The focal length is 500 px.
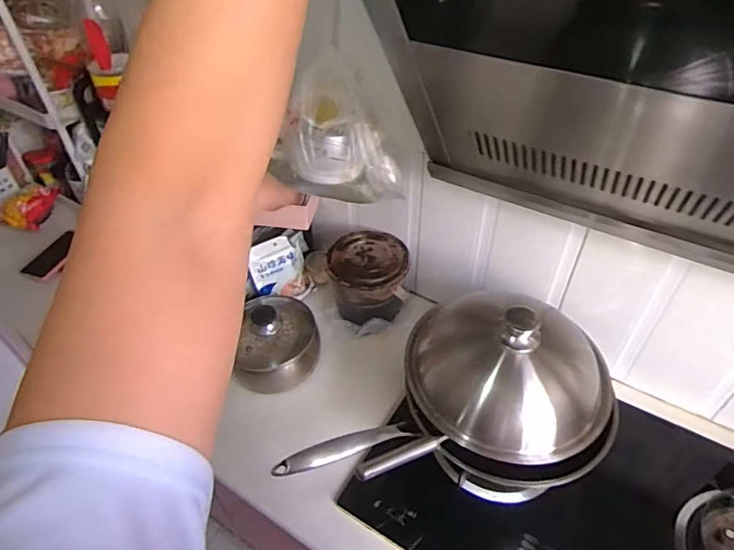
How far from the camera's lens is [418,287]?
1.07 m

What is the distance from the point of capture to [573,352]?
71.8cm

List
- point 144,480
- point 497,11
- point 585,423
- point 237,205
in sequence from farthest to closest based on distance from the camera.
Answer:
point 497,11, point 585,423, point 237,205, point 144,480

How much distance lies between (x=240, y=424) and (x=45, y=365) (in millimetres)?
695

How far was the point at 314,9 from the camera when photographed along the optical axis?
2.488 feet

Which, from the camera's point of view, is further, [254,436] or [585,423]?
[254,436]

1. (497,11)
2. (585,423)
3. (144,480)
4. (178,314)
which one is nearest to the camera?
(144,480)

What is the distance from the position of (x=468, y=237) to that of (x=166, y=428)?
0.79 meters

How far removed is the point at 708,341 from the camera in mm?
771

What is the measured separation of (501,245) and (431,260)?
0.16m

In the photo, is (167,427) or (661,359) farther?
(661,359)

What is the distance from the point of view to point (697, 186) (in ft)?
2.62

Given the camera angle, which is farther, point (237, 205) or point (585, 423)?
point (585, 423)

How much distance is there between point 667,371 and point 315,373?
24.40 inches

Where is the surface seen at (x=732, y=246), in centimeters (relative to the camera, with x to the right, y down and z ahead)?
(54.4, -4.2, 73.9)

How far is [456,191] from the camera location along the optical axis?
0.87m

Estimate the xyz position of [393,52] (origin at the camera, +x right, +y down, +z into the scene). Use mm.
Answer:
(29, -239, 533)

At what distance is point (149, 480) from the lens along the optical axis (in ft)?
0.62

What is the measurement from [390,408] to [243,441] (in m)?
0.27

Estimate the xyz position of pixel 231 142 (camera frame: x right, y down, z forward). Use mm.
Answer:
(-64, -63, 235)

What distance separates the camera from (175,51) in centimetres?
20.5

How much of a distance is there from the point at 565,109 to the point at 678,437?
57.6 cm

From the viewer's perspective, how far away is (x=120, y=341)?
203 mm
